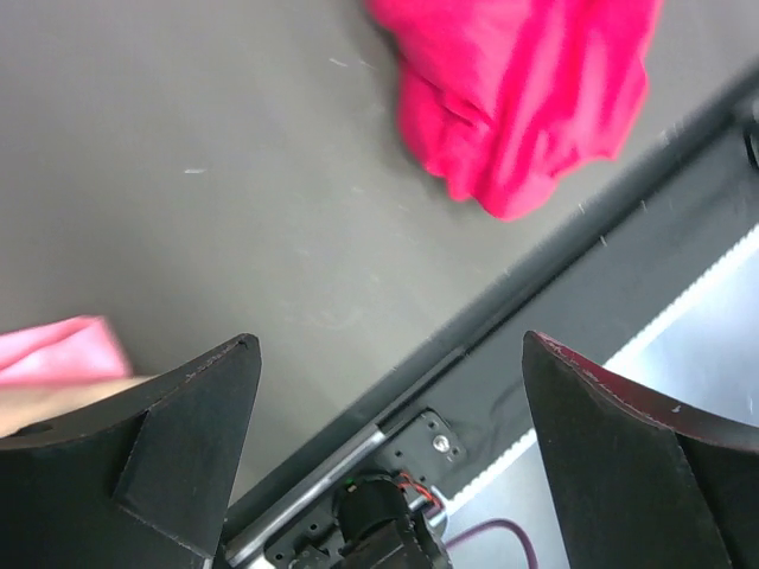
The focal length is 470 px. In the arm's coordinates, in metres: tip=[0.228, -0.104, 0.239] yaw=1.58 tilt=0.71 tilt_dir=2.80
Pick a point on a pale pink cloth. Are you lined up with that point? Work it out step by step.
Pale pink cloth: pixel (77, 350)
Going straight down, the gripper lands at: (311, 253)
Gap right in the image ~ -0.162 m
Gap up in the image ~ -0.055 m
Image right, in the arm's axes = (cos(yaw), sin(yaw)) = (cos(1.58), sin(1.58)) = (-0.009, 1.000)
Image up, in the arm's axes = (-sin(yaw), cos(yaw)) = (-1.000, -0.009)
Move = gap right * image right + gap up * image up = -0.162 * (-0.009, 1.000) + (-0.055) * (-1.000, -0.009) = (0.056, -0.162) m
Goal = tip + move = (0.228, -0.104) + (0.056, -0.162) = (0.284, -0.266) m
Length of the move = sqrt(0.056**2 + (-0.162)**2) = 0.171 m
Lined up (within 0.02 m)? 0.171 >= 0.02, so no
